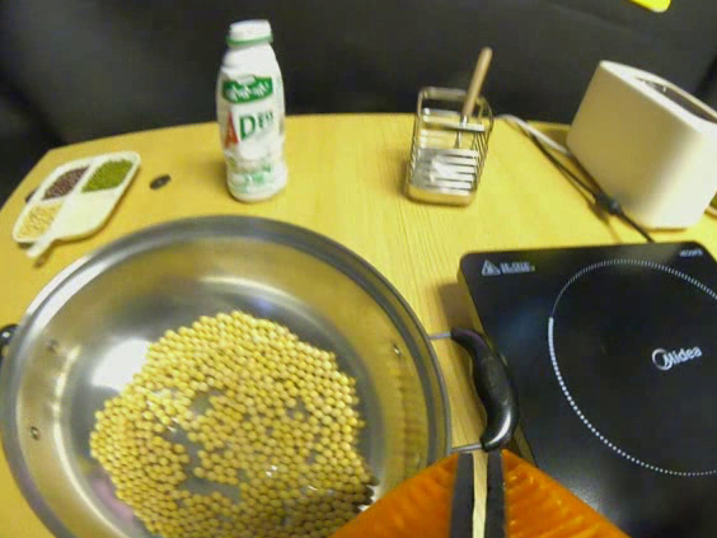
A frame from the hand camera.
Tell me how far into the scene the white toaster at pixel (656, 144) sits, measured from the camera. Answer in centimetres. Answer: Relative to the camera, the white toaster at pixel (656, 144) sits at a depth of 31.8 cm.
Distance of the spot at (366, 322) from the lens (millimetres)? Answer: The range from the camera to the spot at (366, 322) is 255 mm.
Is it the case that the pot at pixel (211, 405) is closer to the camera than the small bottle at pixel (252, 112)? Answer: Yes.
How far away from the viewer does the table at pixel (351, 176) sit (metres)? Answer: The table at pixel (351, 176) is at a depth of 0.456 m.
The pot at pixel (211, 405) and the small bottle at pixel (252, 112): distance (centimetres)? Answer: In the real scene, the pot at pixel (211, 405) and the small bottle at pixel (252, 112) are separated by 27.1 cm, point to point.
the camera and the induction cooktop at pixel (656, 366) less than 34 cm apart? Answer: Yes.
